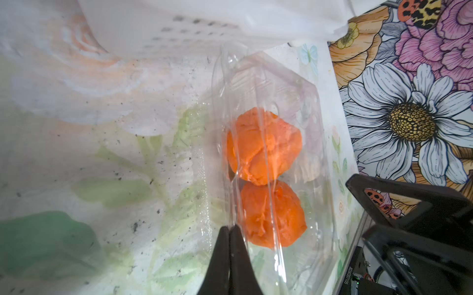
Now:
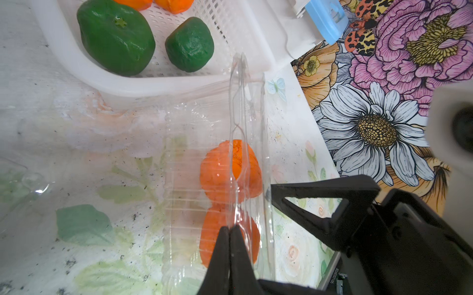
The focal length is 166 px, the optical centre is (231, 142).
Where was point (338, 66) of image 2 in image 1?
[383, 38]
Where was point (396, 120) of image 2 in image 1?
[439, 112]
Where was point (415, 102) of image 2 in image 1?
[470, 95]
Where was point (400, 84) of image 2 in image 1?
[457, 70]
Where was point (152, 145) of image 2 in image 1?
[162, 118]
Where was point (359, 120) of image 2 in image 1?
[393, 108]
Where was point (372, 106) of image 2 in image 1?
[413, 93]
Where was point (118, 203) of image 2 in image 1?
[110, 207]
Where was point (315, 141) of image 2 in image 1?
[340, 127]
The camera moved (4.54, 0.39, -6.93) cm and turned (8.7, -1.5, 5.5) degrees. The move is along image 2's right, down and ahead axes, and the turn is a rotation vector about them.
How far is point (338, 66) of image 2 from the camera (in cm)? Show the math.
Match in image 1: (383, 38)
Lens distortion: small, but non-square pixels can throw off triangulation
Estimated depth ≈ 54.4 cm
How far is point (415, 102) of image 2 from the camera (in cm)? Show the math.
Match in image 1: (470, 95)
Lens distortion: small
With the camera's turn undone = (470, 95) rotated by (-8.7, 1.5, -5.5) degrees = (469, 98)
Disparity in x = 469 - 415 = 54 px
Pixels from centre = 469 - 231 = 238 px
Depth = (focal length · move right - pixels from centre · move ahead) / disparity = (166 · 4.54 - 238 · (-6.93)) / 54 = (753.64 - (-1649.34)) / 54 = 2402.98 / 54 = 44.5 cm
